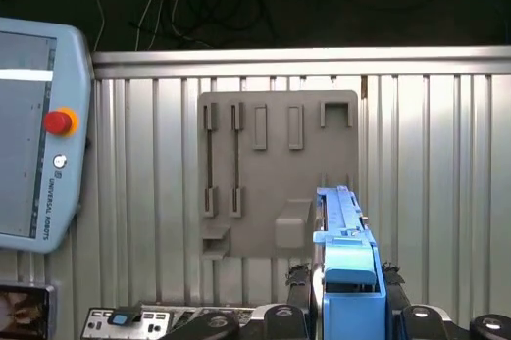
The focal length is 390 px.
breadth of the grey slotted holder plate at (x=279, y=173)	20 centimetres
farther object (the disk at (x=341, y=222) | the teach pendant at (x=38, y=149))	the teach pendant
viewer distance to the ribbed metal table at (x=489, y=189)	50 centimetres
